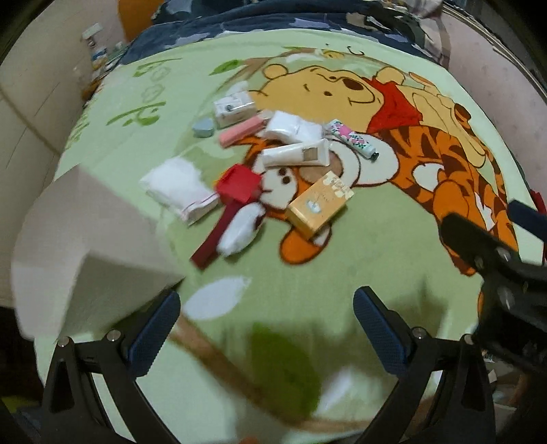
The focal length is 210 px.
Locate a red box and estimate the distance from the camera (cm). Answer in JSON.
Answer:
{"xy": [239, 184], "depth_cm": 27.9}

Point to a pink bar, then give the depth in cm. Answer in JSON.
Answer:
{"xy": [241, 130], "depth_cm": 33.5}

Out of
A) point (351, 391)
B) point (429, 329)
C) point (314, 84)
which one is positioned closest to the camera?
point (351, 391)

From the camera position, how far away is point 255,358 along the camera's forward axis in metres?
0.230

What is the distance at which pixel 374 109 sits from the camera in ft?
1.193

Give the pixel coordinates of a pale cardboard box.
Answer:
(85, 239)

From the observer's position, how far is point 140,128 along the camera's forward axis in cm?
37.4

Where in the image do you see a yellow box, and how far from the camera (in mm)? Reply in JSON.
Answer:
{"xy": [319, 204], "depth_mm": 253}

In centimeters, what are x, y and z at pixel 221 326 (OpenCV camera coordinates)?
(-6.1, 12.6, 24.9)

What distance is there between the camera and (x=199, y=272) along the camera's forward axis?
27.6cm

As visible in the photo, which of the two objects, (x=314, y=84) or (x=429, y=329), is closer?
(x=429, y=329)

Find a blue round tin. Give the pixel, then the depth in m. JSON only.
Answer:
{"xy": [203, 128], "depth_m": 0.347}

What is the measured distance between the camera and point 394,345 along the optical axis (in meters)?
0.066

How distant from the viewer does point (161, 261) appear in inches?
9.08

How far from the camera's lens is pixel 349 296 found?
25.2cm

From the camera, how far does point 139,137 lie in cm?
36.4

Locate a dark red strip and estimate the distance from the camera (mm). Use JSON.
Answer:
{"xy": [214, 239], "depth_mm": 259}

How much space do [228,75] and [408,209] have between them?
0.503 m

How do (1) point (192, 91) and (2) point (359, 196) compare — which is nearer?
(2) point (359, 196)

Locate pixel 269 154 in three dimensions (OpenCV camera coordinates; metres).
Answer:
(0.003, -0.113, 0.309)

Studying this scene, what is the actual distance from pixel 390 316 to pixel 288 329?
0.185 metres

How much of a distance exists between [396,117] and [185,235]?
1.596 feet

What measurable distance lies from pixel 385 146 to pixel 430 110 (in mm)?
301
